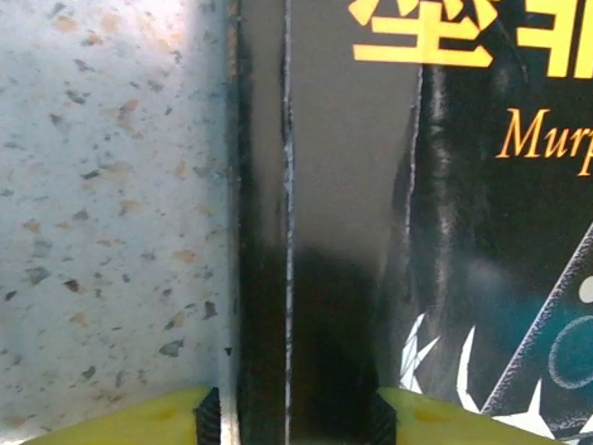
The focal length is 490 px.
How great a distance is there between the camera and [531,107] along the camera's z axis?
0.09m

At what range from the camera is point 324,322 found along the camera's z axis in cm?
8.6

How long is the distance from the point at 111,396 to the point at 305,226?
4.7 centimetres

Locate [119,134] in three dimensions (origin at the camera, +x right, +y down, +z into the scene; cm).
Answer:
(-2.9, -1.4, 7.9)

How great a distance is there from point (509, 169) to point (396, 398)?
45 mm

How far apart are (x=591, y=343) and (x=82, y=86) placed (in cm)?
11.1

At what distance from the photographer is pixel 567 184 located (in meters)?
0.09

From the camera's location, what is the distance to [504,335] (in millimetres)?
97

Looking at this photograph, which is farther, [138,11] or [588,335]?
[588,335]

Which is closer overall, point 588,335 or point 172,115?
point 172,115

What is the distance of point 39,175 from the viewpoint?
0.08 meters

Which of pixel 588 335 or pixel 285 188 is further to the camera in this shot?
pixel 588 335

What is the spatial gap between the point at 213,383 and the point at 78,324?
28 mm

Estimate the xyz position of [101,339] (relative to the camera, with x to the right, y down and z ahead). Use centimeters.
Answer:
(-3.4, 2.1, 8.5)

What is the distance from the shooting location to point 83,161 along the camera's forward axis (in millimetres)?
78

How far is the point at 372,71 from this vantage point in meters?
0.08

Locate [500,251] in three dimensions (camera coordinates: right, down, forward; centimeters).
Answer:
(3.8, 0.5, 9.2)

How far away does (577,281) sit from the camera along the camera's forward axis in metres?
0.10

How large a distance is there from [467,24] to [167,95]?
0.05 metres

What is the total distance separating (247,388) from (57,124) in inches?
2.17

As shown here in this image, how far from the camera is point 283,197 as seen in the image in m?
0.08
